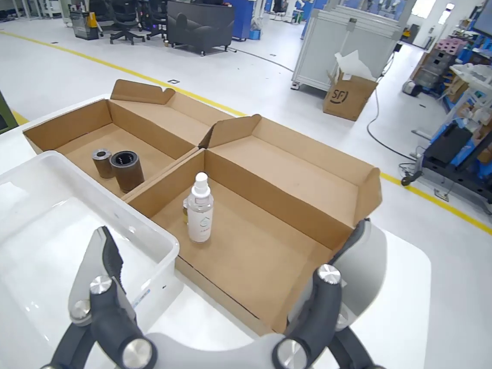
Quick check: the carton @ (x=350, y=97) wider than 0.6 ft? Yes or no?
Yes.

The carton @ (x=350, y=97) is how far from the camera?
The carton @ (x=350, y=97) sits about 6.3 ft away.

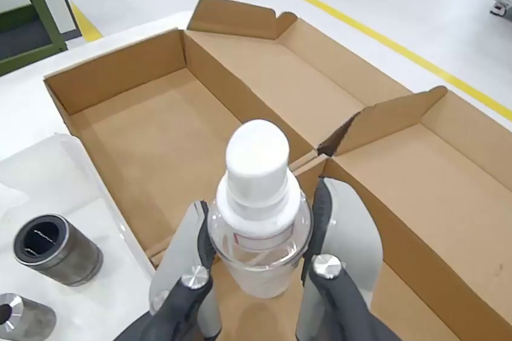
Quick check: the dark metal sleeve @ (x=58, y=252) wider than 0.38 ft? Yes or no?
No.

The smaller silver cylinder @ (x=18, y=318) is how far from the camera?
The smaller silver cylinder @ (x=18, y=318) sits about 0.8 ft away.

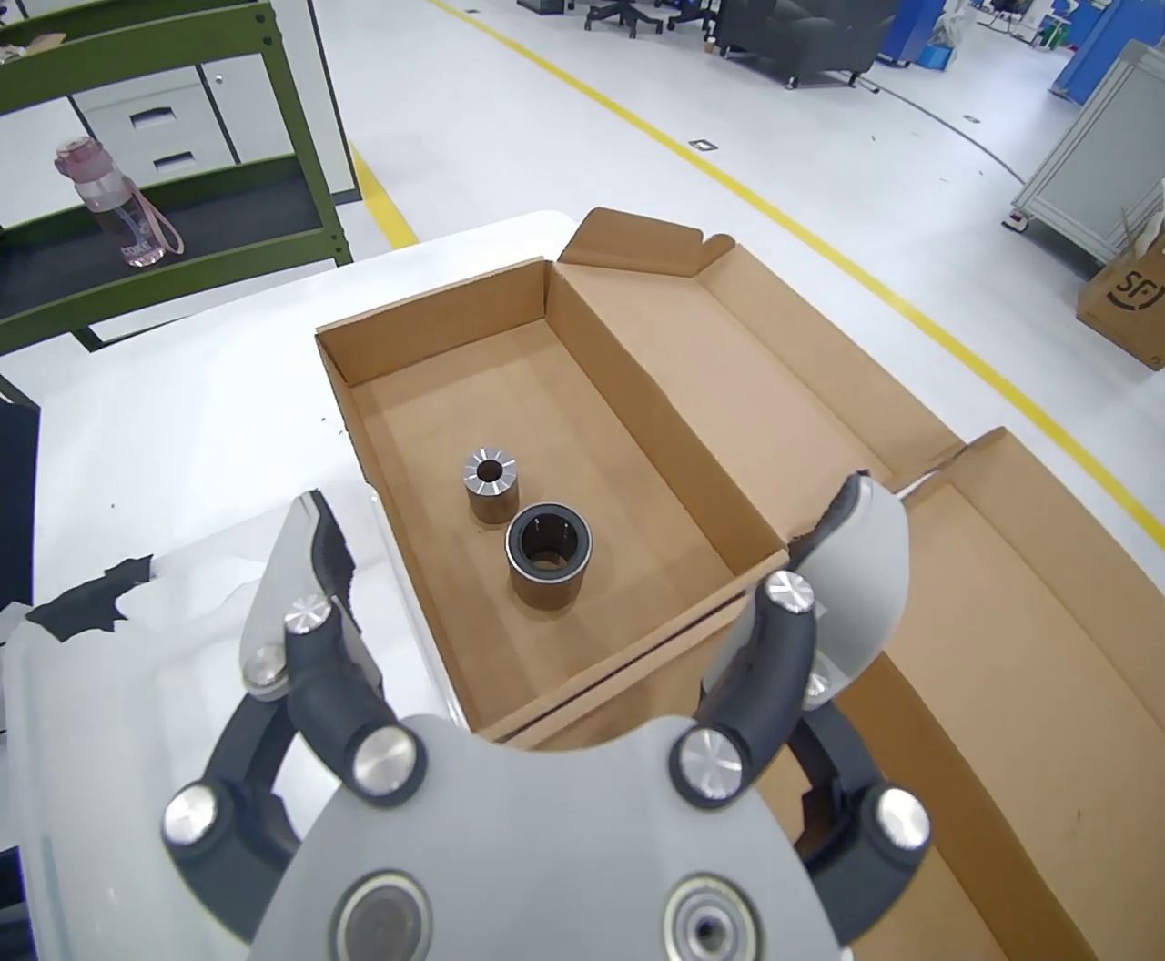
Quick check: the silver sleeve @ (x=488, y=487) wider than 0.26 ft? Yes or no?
No.

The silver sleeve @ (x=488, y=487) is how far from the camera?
The silver sleeve @ (x=488, y=487) sits about 1.0 ft away.

